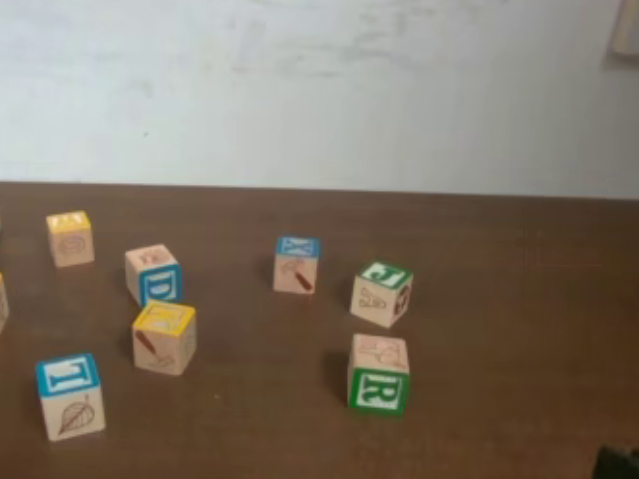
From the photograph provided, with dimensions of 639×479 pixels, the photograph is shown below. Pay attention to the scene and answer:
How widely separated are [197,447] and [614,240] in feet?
1.450

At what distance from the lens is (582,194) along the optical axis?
0.687 m

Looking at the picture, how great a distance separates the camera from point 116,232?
1.719 feet

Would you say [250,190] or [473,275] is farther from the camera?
[250,190]

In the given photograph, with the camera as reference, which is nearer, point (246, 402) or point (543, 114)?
point (246, 402)

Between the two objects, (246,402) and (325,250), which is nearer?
(246,402)

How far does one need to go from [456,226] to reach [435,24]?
18.2cm

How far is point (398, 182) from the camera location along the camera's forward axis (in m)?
0.655

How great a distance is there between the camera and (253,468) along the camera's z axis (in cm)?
31.4

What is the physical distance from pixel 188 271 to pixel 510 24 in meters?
0.364

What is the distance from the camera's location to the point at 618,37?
23.93 inches

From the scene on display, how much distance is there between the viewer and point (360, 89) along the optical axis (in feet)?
1.975

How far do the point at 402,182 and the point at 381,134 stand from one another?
0.058 meters

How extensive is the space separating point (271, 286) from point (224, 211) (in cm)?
13.4

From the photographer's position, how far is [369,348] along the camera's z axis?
0.364 m

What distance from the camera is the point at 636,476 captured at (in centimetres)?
8.4

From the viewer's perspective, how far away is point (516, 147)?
65.2 centimetres

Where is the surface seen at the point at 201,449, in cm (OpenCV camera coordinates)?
(-6.2, 11.0, 32.1)

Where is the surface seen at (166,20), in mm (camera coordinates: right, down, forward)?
(-136, -195, 549)

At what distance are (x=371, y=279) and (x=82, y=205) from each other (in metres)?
0.292

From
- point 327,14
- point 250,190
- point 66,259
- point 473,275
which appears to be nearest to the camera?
point 66,259

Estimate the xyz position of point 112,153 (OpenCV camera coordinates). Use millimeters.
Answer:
(-205, -85, 600)

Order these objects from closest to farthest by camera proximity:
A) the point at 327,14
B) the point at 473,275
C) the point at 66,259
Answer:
the point at 66,259 → the point at 473,275 → the point at 327,14
